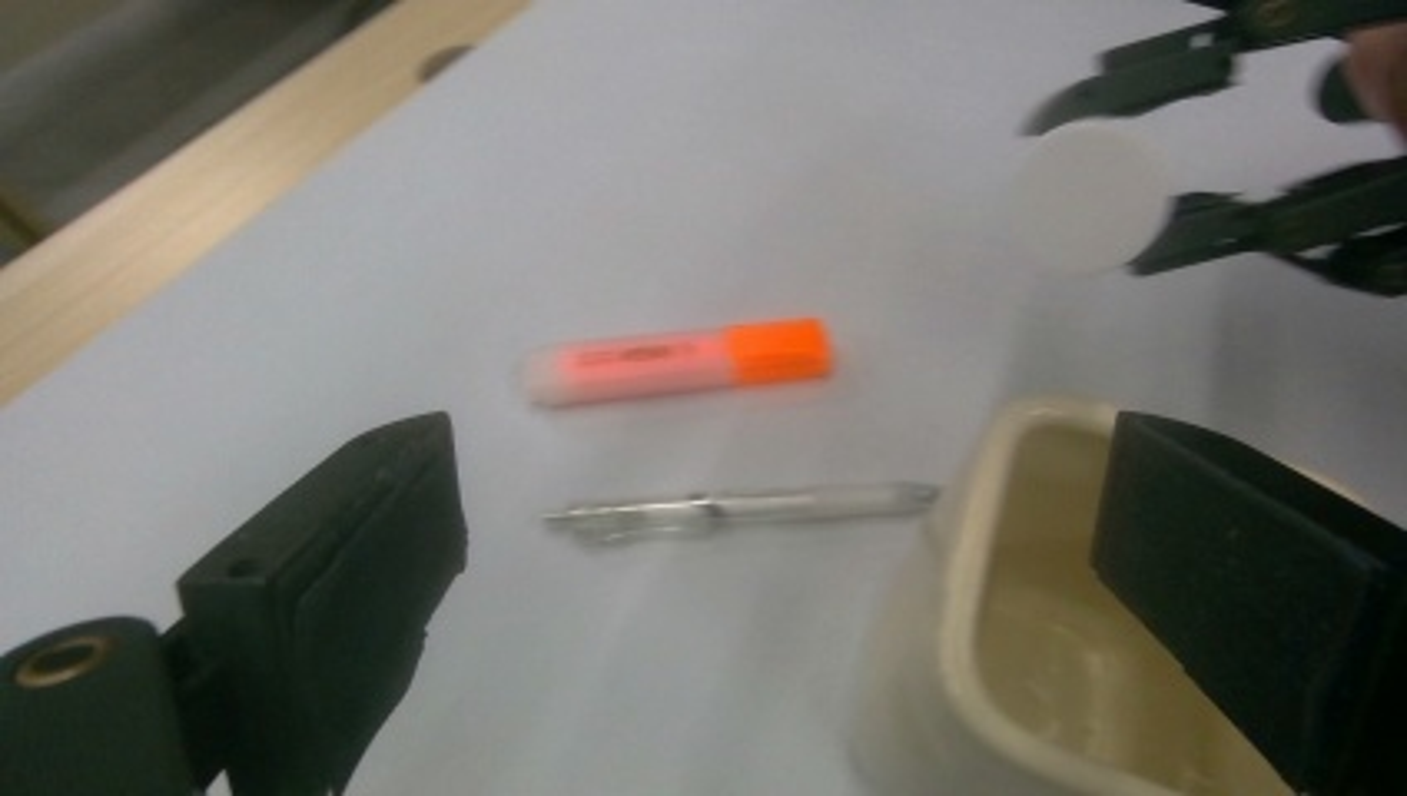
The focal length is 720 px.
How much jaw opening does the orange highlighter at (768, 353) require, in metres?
~0.023 metres
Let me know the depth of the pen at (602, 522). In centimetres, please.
~25.2 centimetres
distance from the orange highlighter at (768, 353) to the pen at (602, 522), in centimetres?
~9.1 centimetres
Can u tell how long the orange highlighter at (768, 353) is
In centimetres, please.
~12.0 centimetres
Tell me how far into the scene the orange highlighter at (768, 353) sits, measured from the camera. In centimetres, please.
~28.2 centimetres
